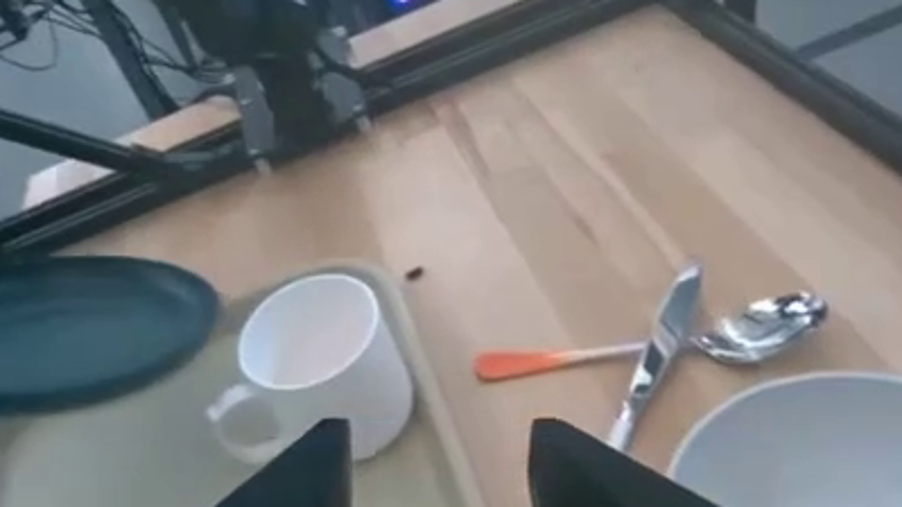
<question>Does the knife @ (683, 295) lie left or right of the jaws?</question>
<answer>Right!</answer>
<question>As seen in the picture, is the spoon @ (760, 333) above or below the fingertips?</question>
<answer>In the picture, the spoon @ (760, 333) is above the fingertips.</answer>
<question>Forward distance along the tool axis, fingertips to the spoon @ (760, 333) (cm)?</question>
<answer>28.8 centimetres forward.</answer>
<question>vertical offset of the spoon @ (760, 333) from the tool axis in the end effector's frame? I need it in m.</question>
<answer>Go 0.089 metres down.</answer>
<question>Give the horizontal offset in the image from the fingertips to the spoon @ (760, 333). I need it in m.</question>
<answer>My estimate is 0.208 metres to the right.</answer>
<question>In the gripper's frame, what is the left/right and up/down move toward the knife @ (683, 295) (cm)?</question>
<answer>You'd move 18.3 centimetres to the right and 8.3 centimetres down.</answer>
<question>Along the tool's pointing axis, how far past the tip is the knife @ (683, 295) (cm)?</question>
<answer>The knife @ (683, 295): 33.9 centimetres.</answer>
